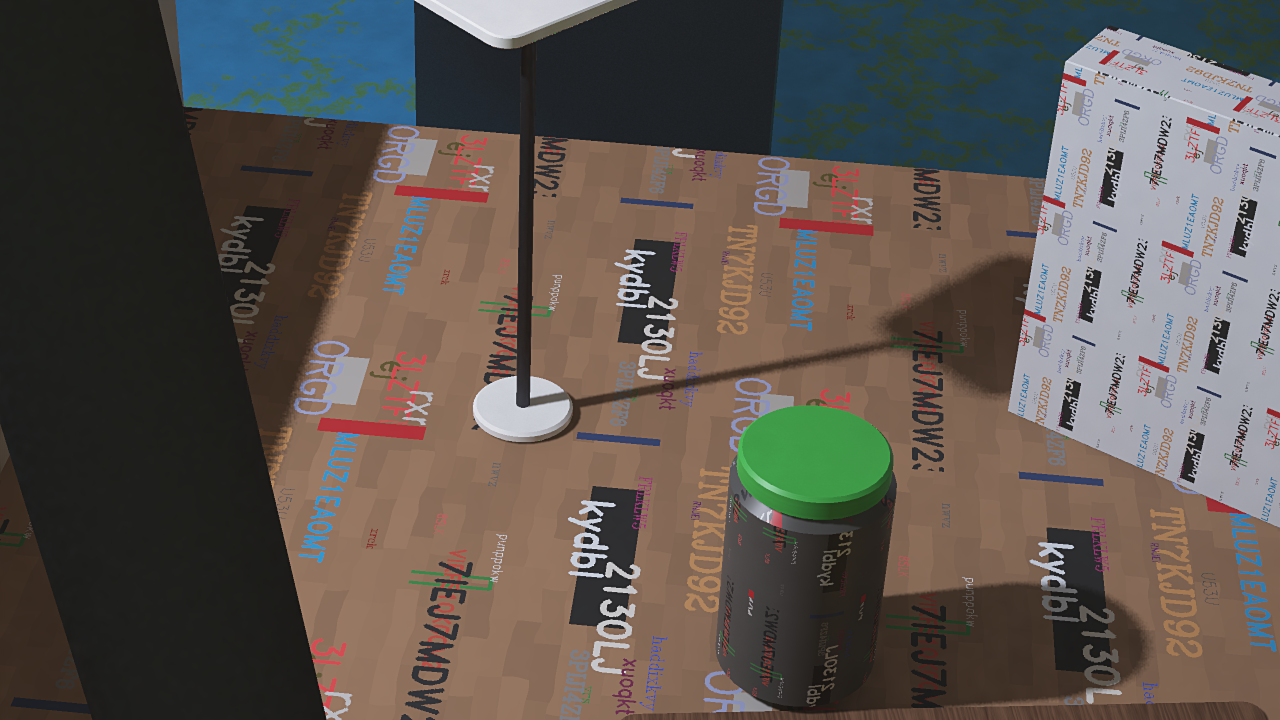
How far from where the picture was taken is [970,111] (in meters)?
3.185

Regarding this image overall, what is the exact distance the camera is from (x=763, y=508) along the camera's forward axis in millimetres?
1256

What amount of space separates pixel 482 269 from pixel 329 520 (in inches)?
10.99

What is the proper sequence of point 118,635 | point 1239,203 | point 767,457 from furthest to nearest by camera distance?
point 1239,203
point 767,457
point 118,635

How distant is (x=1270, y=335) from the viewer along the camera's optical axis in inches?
55.47

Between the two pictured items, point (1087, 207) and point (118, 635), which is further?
point (1087, 207)

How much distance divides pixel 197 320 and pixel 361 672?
2.059 ft

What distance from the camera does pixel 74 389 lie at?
28.70 inches

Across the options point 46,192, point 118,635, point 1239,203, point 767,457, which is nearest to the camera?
point 46,192

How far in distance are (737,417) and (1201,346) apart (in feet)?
0.953

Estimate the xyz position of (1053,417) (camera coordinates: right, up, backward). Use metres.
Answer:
(0.260, -0.036, -1.533)

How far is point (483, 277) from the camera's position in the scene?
165.1cm

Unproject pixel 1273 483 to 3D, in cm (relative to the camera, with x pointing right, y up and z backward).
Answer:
(37.9, -7.4, -145.7)

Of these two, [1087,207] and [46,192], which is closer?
[46,192]

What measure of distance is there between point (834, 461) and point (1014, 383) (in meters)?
0.309

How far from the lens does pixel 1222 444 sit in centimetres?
146.6

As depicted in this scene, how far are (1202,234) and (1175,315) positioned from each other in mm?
60

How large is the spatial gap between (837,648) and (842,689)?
0.034 metres

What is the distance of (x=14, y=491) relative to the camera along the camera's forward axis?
4.758 feet

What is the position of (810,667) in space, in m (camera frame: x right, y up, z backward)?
(0.091, -0.164, -1.303)

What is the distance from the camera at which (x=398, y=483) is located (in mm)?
1471

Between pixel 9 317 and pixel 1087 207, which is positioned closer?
pixel 9 317

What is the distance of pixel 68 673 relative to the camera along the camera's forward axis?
1.328 m
